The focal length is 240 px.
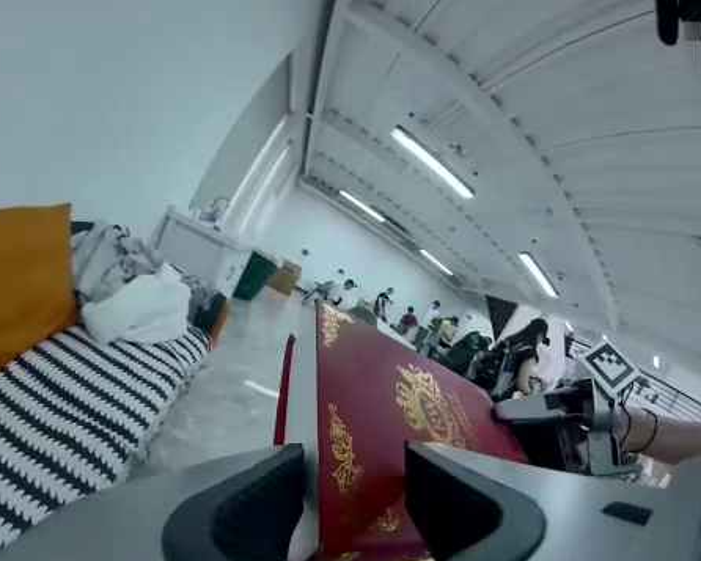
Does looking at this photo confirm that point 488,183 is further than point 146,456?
Yes

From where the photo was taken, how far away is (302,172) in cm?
542.3

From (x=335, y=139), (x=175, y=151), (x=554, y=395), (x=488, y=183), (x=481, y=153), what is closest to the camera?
(x=554, y=395)

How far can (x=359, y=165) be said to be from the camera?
4472mm

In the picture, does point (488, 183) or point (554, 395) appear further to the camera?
point (488, 183)

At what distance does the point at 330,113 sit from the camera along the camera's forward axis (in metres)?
3.288

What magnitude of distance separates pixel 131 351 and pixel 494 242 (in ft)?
16.153

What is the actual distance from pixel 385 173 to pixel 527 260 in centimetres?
273.0

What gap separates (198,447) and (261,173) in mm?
3363

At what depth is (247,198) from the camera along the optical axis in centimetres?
318.7

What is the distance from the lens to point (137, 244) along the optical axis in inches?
35.47

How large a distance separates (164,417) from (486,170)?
3.492m

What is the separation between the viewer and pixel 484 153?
2.372 m

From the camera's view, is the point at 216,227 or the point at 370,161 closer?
the point at 216,227

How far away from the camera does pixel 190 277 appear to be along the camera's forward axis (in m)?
1.052

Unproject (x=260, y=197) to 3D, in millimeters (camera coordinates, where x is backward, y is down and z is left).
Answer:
(-4042, -1492, 1554)

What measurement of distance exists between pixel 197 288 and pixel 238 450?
797 mm

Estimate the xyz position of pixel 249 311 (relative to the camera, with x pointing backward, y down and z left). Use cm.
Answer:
(-275.1, 35.3, 123.5)

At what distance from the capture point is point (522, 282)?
14.682 ft

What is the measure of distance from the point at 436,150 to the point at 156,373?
345.5 cm

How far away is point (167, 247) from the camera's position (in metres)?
1.347

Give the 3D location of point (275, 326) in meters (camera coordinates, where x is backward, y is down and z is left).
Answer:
(-2.785, 0.537, 0.914)

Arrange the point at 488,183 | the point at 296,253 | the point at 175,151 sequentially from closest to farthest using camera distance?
the point at 175,151
the point at 488,183
the point at 296,253
